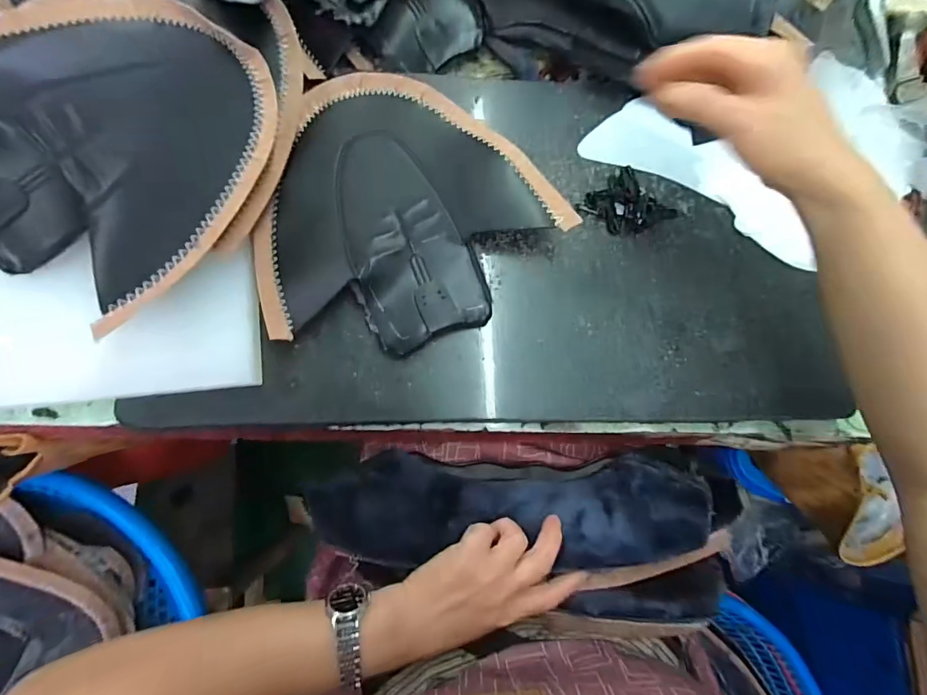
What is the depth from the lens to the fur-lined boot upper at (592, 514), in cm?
38.9
